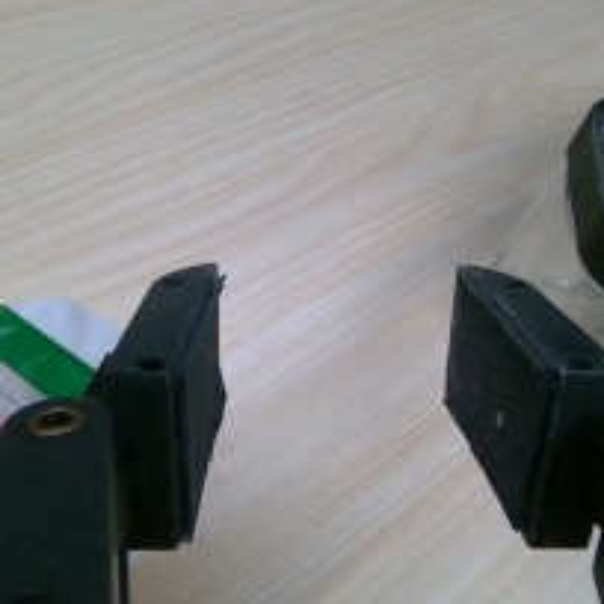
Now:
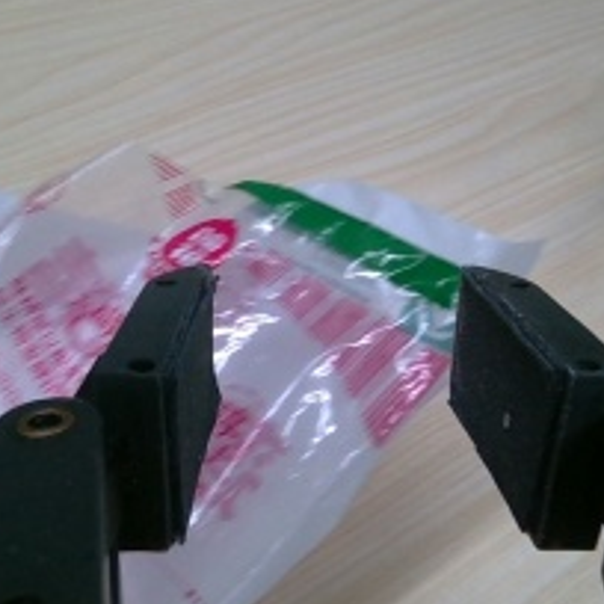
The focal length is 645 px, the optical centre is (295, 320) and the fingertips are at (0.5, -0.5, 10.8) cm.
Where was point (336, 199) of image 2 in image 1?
[48, 322]
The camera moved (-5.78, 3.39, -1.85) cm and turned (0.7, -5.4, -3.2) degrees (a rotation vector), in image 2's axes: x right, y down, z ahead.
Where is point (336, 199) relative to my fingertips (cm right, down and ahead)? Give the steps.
Match in image 1: (48, 322)
Lens distortion: small
Without the rotation = (48, 322) rotated by (-0.7, 5.4, 3.2) degrees = (115, 318)
Shift in x = 115 - 336 = -221 px
Pixels from centre = 115 - 295 = -180 px
Depth = (focal length * move right - pixels from centre * move ahead) / shift = (645 * (-5.78) - (-180) * (-1.85)) / (-221) = (-3728.1 - 333) / (-221) = -4061.1 / (-221) = 18.4 cm
Right of the camera = (x - centre x) * depth / focal length = (336 - 295) * 18.4 / 645 = 1.2 cm
Down from the camera = (y - centre y) * depth / focal length = (199 - 320) * 18.4 / 645 = -3.5 cm
From the fingertips = (right, down, depth) - fingertips = (1.2, -3.5, 18.4) - (0.5, -0.5, 10.8) = (0.7, -3.0, 7.6) cm
Between the fingers? no
